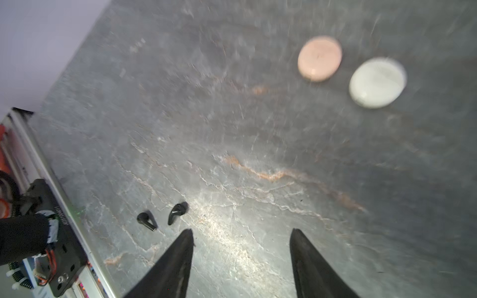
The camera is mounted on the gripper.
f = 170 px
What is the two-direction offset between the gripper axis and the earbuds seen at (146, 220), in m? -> Shift 0.135 m left and 0.115 m down.
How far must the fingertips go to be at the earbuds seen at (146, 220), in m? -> That's about 0.208 m.
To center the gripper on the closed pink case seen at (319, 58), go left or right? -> Hmm, right.
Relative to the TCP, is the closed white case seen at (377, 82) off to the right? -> yes
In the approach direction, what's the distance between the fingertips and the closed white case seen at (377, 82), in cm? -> 12.5 cm in the pointing direction.
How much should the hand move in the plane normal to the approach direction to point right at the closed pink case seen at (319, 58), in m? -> Go 0.096 m right and 0.082 m up.
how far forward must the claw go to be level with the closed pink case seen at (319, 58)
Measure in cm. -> It's 15.8 cm.
